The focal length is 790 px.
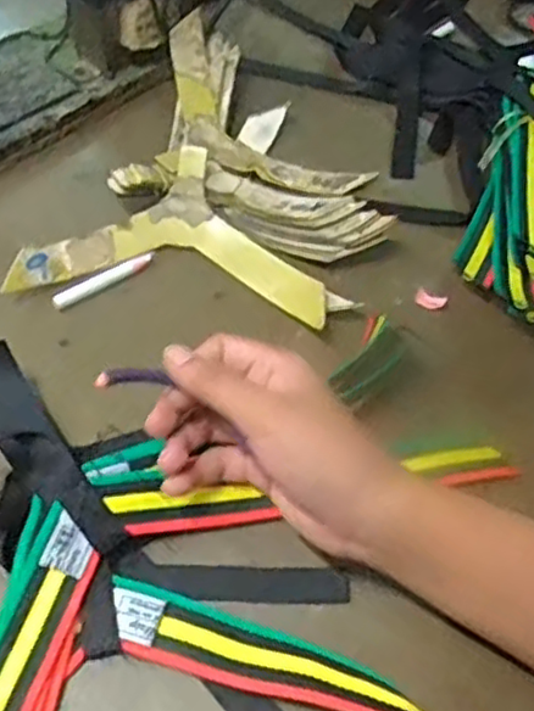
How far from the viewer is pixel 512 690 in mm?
350

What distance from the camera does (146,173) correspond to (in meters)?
0.51

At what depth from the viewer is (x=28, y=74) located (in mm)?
593

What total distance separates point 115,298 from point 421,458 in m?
0.21

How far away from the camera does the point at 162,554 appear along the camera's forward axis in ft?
1.28

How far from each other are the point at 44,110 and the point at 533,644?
1.521 feet

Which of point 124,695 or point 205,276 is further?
point 205,276

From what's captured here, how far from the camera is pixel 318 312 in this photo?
467 millimetres

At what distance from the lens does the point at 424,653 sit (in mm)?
367

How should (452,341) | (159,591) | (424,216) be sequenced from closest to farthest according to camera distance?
(159,591), (452,341), (424,216)

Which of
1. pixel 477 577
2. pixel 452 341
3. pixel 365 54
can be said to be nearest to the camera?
pixel 477 577

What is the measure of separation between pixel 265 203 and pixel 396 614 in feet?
0.89

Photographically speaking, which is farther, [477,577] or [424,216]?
[424,216]

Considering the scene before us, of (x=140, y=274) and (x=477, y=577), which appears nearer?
(x=477, y=577)

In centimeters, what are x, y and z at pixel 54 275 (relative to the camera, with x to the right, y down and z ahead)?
(-12.9, -4.9, 48.7)

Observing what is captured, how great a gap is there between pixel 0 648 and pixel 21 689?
1.9 cm

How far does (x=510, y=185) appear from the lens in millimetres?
535

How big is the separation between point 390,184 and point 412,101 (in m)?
0.10

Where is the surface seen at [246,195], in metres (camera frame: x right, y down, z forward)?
(-0.013, -0.107, 0.523)

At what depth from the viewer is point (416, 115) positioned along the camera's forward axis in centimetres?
62.3

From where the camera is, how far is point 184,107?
0.57 m

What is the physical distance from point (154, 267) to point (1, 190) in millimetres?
131

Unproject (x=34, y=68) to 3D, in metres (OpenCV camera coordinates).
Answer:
(-0.175, -0.217, 0.596)
